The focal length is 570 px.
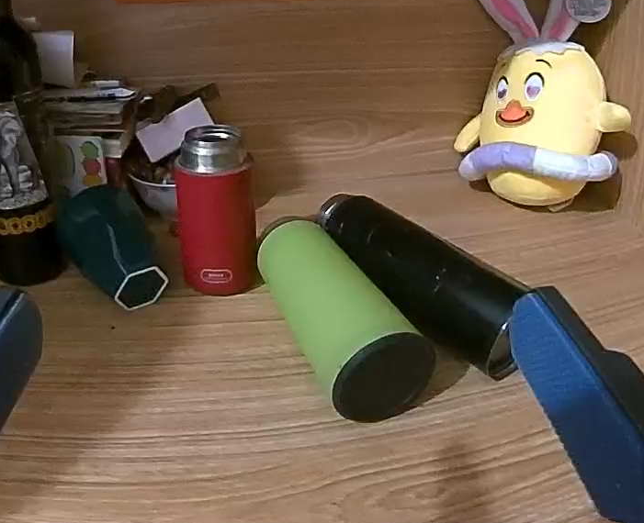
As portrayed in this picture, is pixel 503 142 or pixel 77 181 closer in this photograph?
pixel 77 181

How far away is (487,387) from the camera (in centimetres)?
36.4

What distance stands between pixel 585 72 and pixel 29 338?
0.564m

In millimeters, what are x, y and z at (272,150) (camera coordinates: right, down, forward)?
(-56, -126, 630)

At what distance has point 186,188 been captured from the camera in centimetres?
40.5

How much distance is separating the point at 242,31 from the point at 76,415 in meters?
0.419

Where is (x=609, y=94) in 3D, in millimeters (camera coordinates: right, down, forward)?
(329, -171, 558)

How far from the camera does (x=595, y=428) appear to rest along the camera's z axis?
8.4 centimetres

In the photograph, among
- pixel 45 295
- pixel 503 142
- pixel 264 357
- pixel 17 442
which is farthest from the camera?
pixel 503 142

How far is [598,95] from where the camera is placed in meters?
0.512

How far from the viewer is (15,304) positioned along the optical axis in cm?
9.6

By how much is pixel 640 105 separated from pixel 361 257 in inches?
13.75

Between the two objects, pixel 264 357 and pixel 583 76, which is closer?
pixel 264 357

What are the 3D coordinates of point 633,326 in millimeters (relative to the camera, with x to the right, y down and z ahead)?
(250, 64, 407)

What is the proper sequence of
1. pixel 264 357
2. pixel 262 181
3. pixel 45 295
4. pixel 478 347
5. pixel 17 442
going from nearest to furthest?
pixel 17 442, pixel 478 347, pixel 264 357, pixel 45 295, pixel 262 181

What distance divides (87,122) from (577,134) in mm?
468

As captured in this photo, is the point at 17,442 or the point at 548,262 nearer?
the point at 17,442

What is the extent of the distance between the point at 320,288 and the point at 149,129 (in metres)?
0.261

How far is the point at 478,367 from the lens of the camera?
1.170 feet

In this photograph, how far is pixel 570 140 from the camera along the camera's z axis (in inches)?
20.28

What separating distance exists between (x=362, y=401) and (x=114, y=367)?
170 mm

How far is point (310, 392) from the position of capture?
0.363 metres

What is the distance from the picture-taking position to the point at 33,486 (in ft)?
0.887
